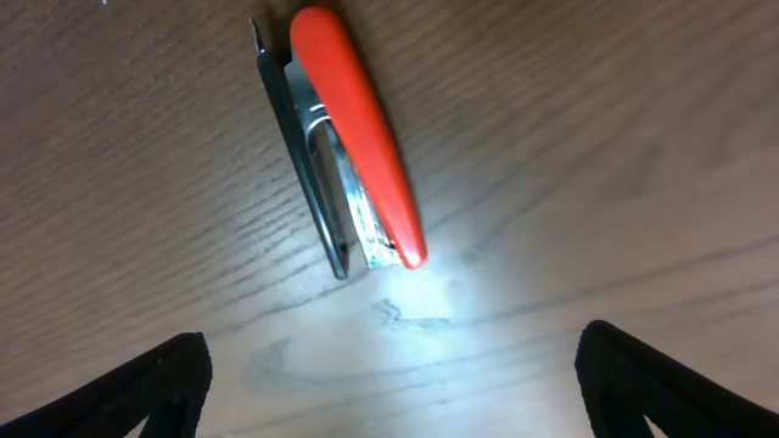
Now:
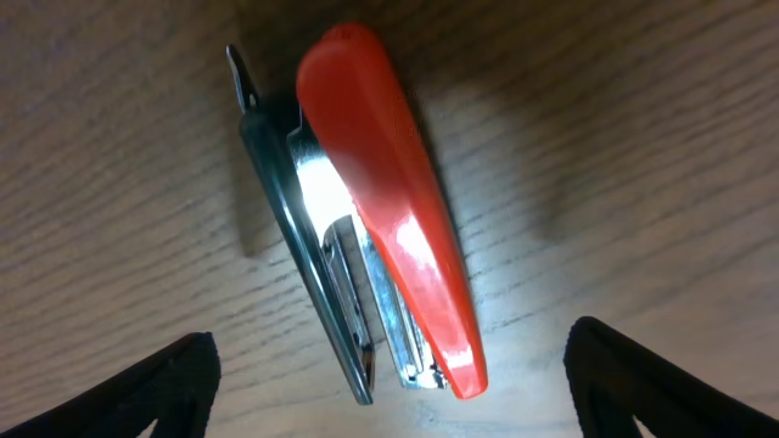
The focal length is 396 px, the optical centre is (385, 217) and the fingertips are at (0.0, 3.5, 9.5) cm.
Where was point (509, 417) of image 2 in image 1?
[455, 311]
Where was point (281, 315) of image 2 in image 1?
[280, 223]
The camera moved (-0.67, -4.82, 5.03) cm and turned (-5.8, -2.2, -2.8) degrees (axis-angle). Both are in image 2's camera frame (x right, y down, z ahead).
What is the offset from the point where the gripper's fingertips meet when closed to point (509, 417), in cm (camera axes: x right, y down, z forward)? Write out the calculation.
In image 1: (455, 311)
Lens distortion: small
Without the rotation = (455, 311) rotated by (5.8, 2.2, 2.8) degrees = (466, 274)
Shift in y = 274 - 417 = -143 px
Pixels from centre = 274 - 217 = 57 px
Depth = (focal length × move down - pixels from centre × move ahead) / shift = (396 × (-4.82) - 57 × 5.03) / (-143) = (-1908.72 - 286.71) / (-143) = -2195.43 / (-143) = 15.4 cm
Right of the camera = (x - centre x) × depth / focal length = (509 - 385) × 15.4 / 396 = 4.8 cm
Down from the camera = (y - centre y) × depth / focal length = (417 - 217) × 15.4 / 396 = 7.8 cm
From the fingertips = (right, down, depth) - fingertips = (4.8, 7.8, 15.4) - (0.0, 3.5, 9.5) = (4.8, 4.3, 5.9) cm
Between the fingers? no
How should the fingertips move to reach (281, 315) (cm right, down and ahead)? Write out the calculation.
In image 1: (280, 223)
Lens distortion: small
Without the rotation = (280, 223) rotated by (5.8, 2.2, 2.8) degrees = (297, 178)
Shift in y = 178 - 315 = -137 px
Pixels from centre = 178 - 217 = -39 px
Depth = (focal length × move down - pixels from centre × move ahead) / shift = (396 × (-4.82) - (-39) × 5.03) / (-137) = (-1908.72 - (-196.17)) / (-137) = -1712.55 / (-137) = 12.5 cm
Right of the camera = (x - centre x) × depth / focal length = (281 - 385) × 12.5 / 396 = -3.3 cm
Down from the camera = (y - centre y) × depth / focal length = (315 - 217) × 12.5 / 396 = 3.1 cm
From the fingertips = (right, down, depth) - fingertips = (-3.3, 3.1, 12.5) - (0.0, 3.5, 9.5) = (-3.3, -0.4, 3.0) cm
Between the fingers? no
